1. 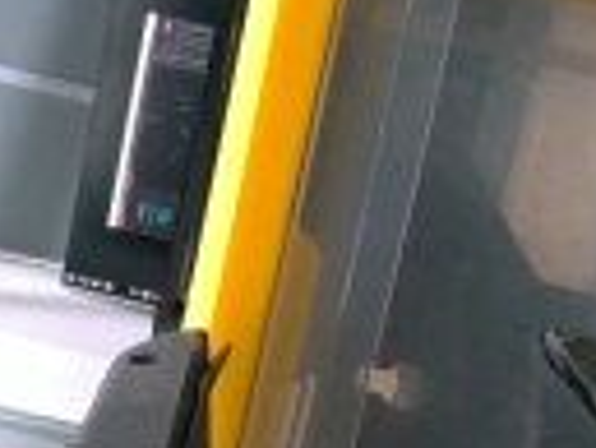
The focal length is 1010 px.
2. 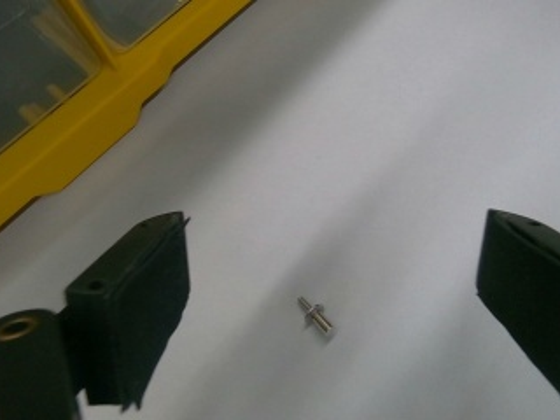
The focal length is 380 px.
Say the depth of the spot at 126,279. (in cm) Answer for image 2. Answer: 7
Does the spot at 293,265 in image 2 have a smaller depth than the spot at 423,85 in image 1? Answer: No
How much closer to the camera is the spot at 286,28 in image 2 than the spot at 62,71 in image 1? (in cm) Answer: 168
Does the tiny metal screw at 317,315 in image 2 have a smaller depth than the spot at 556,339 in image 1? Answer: No
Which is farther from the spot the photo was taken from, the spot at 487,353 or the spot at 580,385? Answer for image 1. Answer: spot at 487,353
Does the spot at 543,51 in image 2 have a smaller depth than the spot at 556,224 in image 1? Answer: No
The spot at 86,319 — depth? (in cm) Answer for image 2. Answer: 6
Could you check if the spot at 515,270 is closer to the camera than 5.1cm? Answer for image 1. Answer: No
